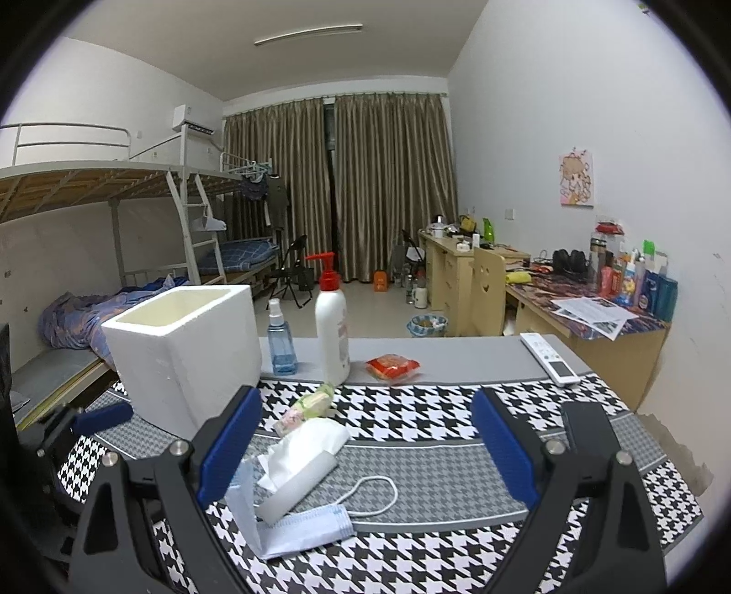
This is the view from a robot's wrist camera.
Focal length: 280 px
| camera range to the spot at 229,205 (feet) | 12.1 |
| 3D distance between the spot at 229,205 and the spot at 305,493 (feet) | 14.4 |
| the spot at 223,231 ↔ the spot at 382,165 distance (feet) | 8.2 |
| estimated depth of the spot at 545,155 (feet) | 4.2 |
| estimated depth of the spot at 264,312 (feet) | 9.6 |
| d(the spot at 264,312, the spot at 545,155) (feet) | 9.6 |
